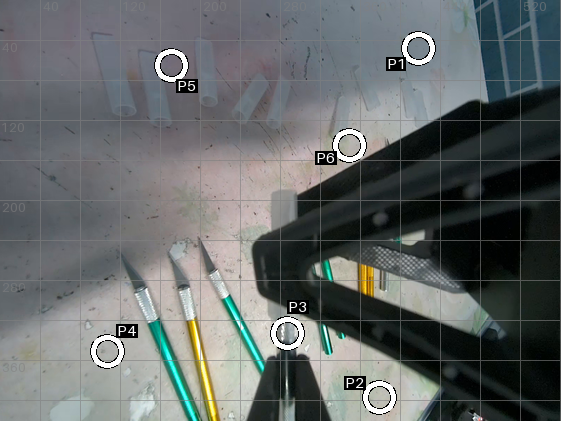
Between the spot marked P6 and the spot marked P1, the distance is 7 in.
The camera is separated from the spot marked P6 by 9 in.
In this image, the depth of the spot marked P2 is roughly 10 in.
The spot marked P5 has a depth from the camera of 6 in.
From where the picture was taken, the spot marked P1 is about 12 in away.
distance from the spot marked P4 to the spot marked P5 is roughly 7 in
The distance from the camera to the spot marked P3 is 3 in.
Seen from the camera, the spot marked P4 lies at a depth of 5 in.
